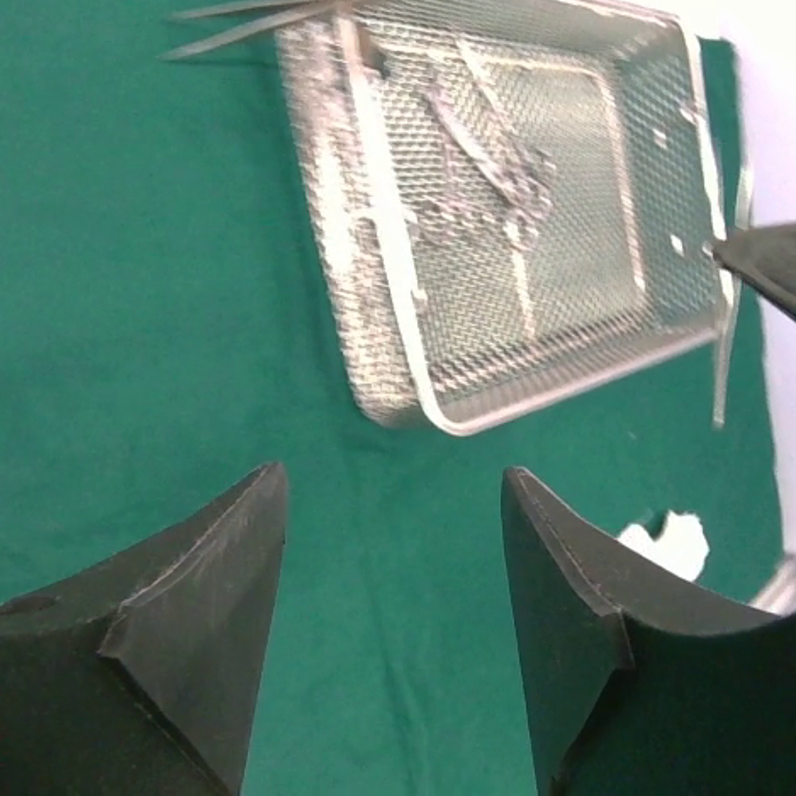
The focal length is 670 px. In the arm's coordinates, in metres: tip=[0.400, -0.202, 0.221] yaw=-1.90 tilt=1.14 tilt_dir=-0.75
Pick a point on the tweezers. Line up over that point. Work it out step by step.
Tweezers: at (299, 7)
Where the gripper would land: (118, 474)
Gap right in the image: about 0.077 m
Gap up in the image: about 0.252 m
Image right, in the arm's axes = (cos(yaw), sin(yaw)) = (cos(-1.90), sin(-1.90)) = (-0.323, -0.946)
Image up, in the arm's axes = (-sin(yaw), cos(yaw)) = (0.946, -0.323)
Move = gap right * image right + gap up * image up = 0.077 * (-0.323, -0.946) + 0.252 * (0.946, -0.323) = (0.214, -0.154) m
New position = tip + move = (0.400, -0.202) + (0.214, -0.154) = (0.614, -0.356) m
Distance to move = sqrt(0.214^2 + (-0.154)^2) = 0.264 m
Lined up to begin with (within 0.02 m)? 0.264 >= 0.02, so no
